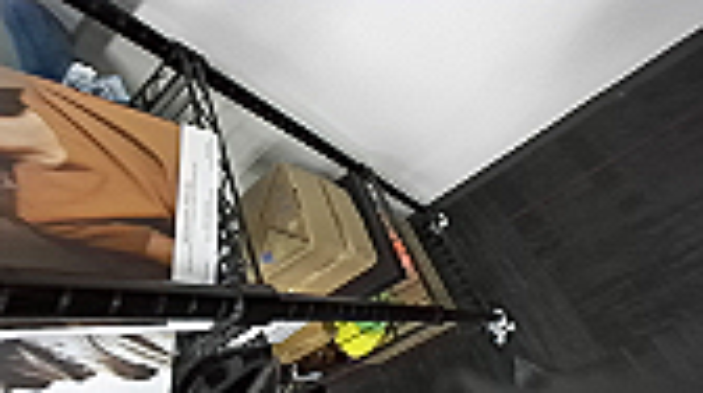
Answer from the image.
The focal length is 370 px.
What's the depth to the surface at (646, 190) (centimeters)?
The depth is 97.7 centimeters.

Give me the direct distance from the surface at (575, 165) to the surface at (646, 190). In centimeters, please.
Somewhere around 18.3 centimeters.

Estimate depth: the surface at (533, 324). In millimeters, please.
Depth: 1030 millimeters.

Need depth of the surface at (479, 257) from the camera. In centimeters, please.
I'd estimate 116.4 centimeters.

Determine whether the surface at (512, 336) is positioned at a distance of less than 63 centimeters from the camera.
no

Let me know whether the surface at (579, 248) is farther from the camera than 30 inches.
yes

